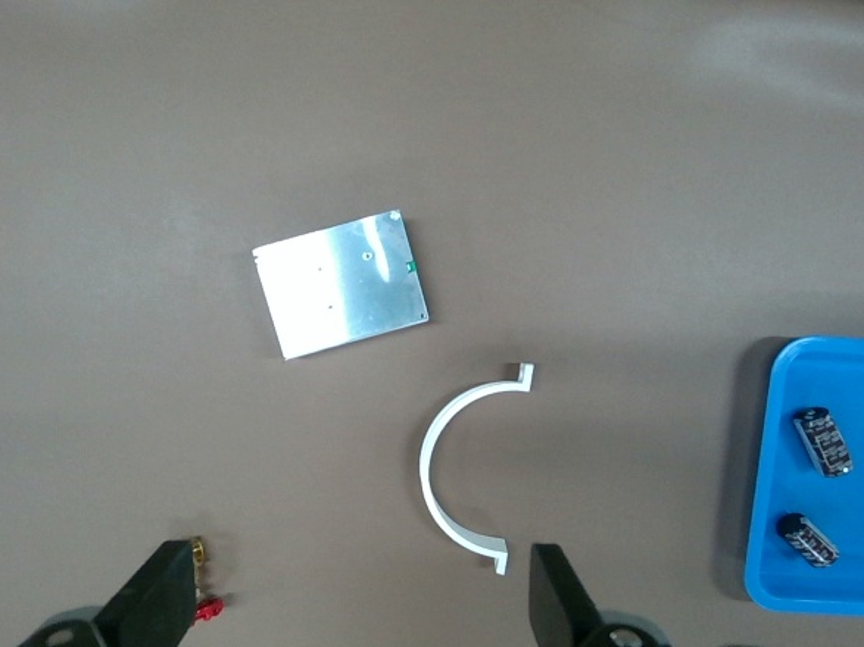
* **fingers to the white curved strip at (486, 544) forward along the tool axis:** 36.1 cm
* **sideways offset of the white curved strip at (486, 544) from fingertips:** 9.3 cm to the right
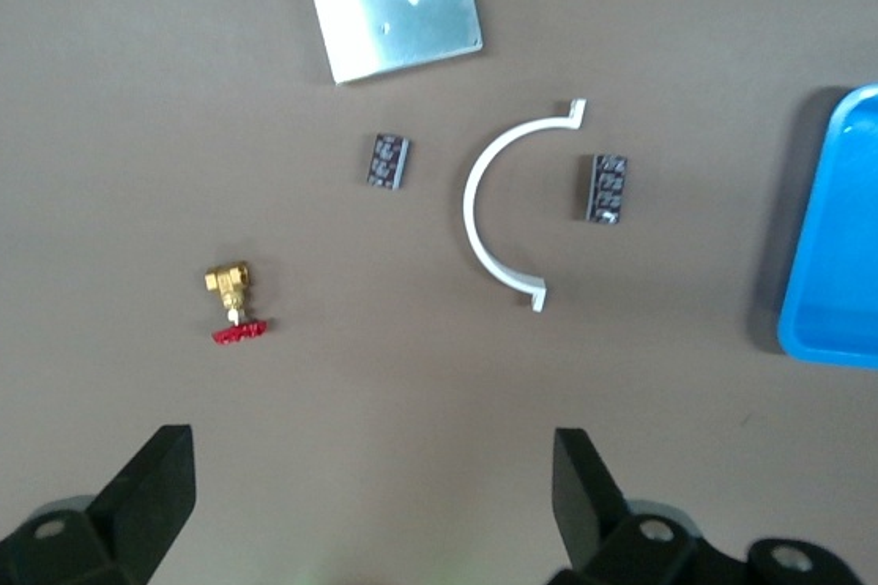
* **fingers to the white curved strip at (509, 278) forward along the tool axis:** 41.5 cm
* **sideways offset of the white curved strip at (509, 278) from fingertips:** 10.2 cm to the right
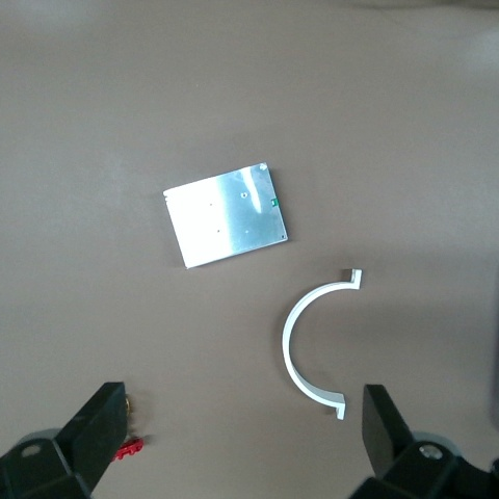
* **fingers to the white curved strip at (332, 399) forward along the tool axis:** 35.6 cm
* **sideways offset of the white curved strip at (332, 399) from fingertips:** 9.3 cm to the right
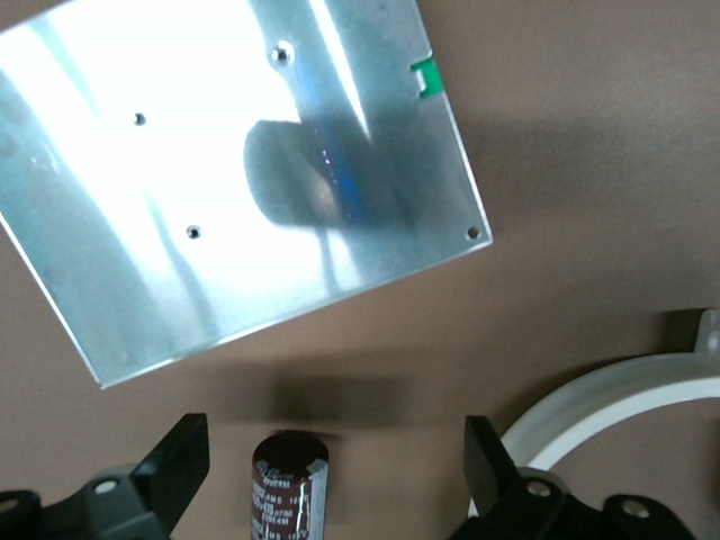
* **sideways offset of the dark cylindrical electrolytic capacitor at (290, 458) from fingertips:** 1.8 cm to the left
